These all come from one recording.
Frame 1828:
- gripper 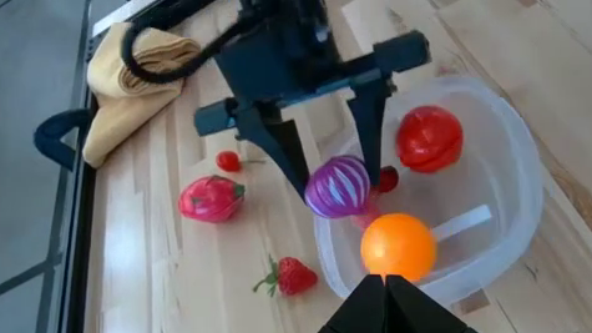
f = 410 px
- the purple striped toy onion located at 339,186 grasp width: 47 millimeters.
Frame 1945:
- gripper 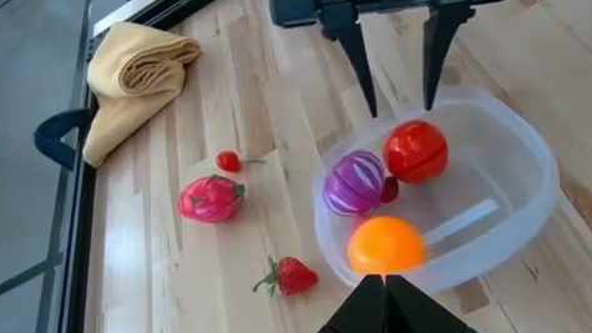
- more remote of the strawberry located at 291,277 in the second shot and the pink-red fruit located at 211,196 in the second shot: The pink-red fruit.
